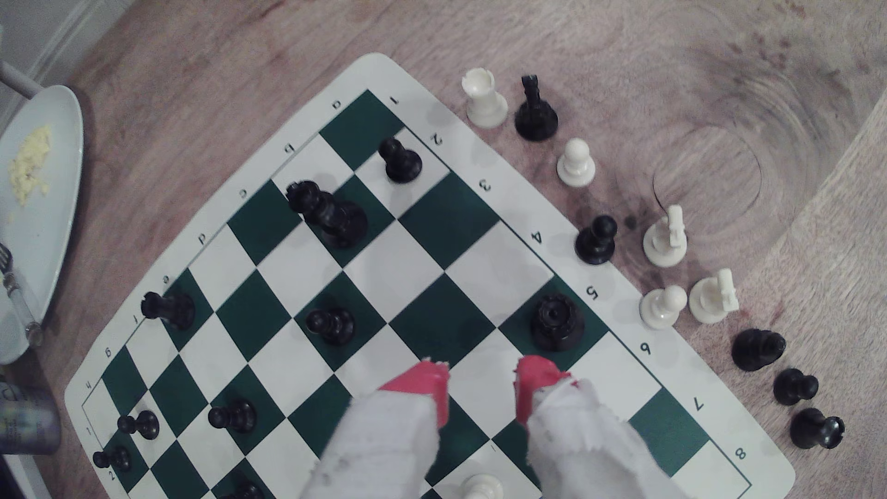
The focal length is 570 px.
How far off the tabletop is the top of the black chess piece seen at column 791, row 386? Its top is 0.030 m up.
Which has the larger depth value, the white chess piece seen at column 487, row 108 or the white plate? The white plate is further away.
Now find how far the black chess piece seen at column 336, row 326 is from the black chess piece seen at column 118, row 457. My estimate is 0.190 m.
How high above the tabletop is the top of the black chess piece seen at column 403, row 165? It reaches 0.030 m.
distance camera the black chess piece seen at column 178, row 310 It's roughly 0.285 m from the lens.
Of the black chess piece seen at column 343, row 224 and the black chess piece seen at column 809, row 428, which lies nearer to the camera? That would be the black chess piece seen at column 809, row 428.
